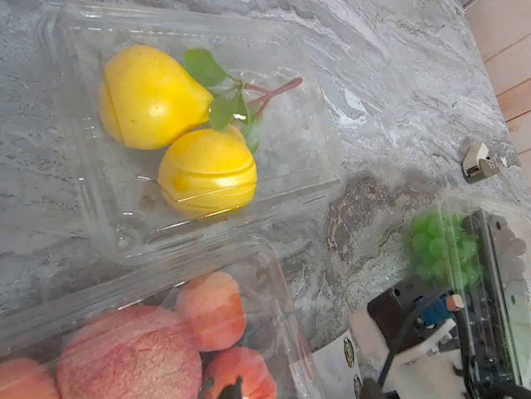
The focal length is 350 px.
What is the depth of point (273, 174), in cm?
30.0
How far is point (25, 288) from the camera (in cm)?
18.6
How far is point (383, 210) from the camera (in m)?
0.371
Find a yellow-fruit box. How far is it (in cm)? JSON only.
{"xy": [187, 131], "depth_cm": 21.7}
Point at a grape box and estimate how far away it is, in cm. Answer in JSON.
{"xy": [506, 289], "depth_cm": 33.1}
